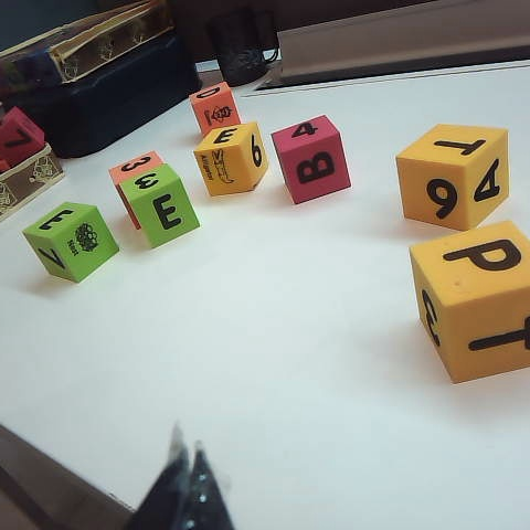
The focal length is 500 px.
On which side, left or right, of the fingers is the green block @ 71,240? left
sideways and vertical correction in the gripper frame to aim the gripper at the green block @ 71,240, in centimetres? left 13.9, down 12.7
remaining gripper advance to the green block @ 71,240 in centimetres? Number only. 31.4
